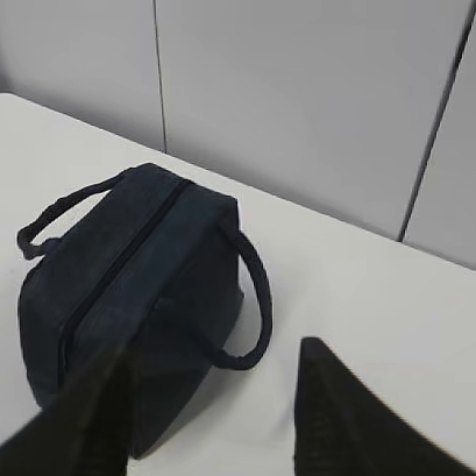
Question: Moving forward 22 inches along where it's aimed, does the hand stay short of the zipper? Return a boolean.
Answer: False

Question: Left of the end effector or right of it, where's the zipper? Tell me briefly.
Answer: That's left.

